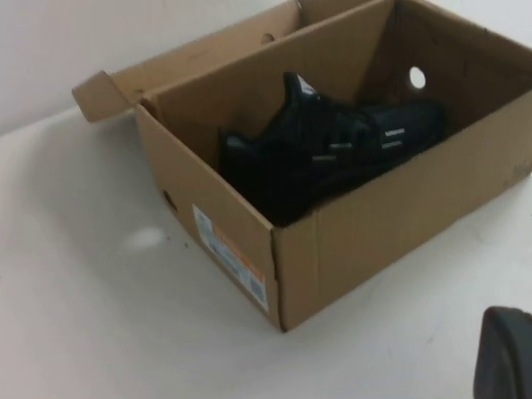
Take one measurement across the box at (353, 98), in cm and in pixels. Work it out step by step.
True size ≈ 33.3 cm
Edges: (175, 214), (470, 23)
Size in pixels = √((470 - 175)² + (214 - 23)²) = 351 px
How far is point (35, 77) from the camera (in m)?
0.742
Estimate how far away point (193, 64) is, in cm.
73.6
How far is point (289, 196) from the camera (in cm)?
56.8
